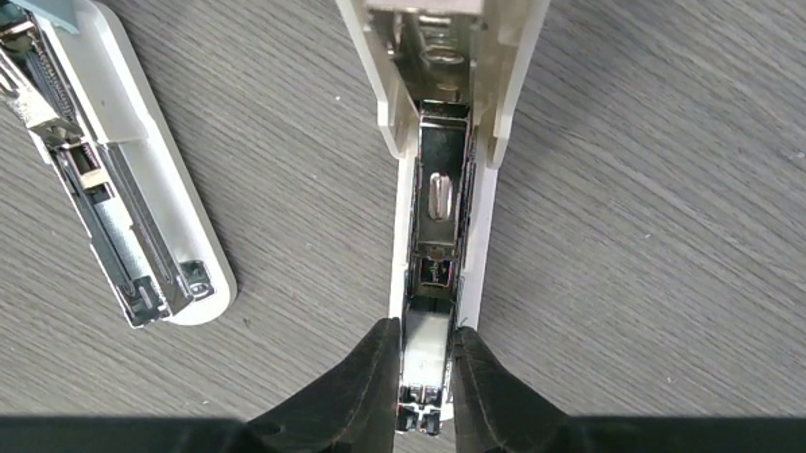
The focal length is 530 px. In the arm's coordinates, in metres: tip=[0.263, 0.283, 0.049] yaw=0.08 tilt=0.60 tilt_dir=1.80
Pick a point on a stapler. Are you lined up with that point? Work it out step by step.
Stapler: pixel (73, 81)
Going straight down, the gripper lands at: (423, 335)
Gap right in the image ≈ -0.095 m
Gap up in the image ≈ 0.069 m
Image right, in the arm's axes = (cos(yaw), sin(yaw)) = (cos(0.08), sin(0.08)) = (0.997, 0.080)
Image up, in the arm's axes = (-sin(yaw), cos(yaw)) = (-0.080, 0.997)
Move = gap right × image right + gap up × image up = -0.095 × (0.997, 0.080) + 0.069 × (-0.080, 0.997) = (-0.100, 0.061) m
Target = tip + move = (0.263, 0.283) + (-0.100, 0.061) = (0.163, 0.344) m
Distance to move = √((-0.100)² + 0.061²) = 0.117 m
Lined up (within 0.02 m)? 0.117 ≥ 0.02, so no
